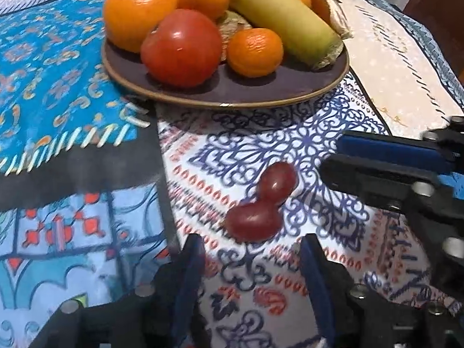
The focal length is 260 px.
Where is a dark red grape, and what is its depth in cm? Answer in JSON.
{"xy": [278, 182], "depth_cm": 13.2}
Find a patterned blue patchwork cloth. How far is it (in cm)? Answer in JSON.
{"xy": [54, 186], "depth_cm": 11.9}
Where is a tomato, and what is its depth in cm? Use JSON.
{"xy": [182, 50], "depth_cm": 12.3}
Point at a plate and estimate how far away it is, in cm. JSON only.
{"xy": [292, 83], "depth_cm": 17.1}
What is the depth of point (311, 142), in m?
0.165
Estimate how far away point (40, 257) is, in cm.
10.0
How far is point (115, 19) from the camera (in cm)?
13.2
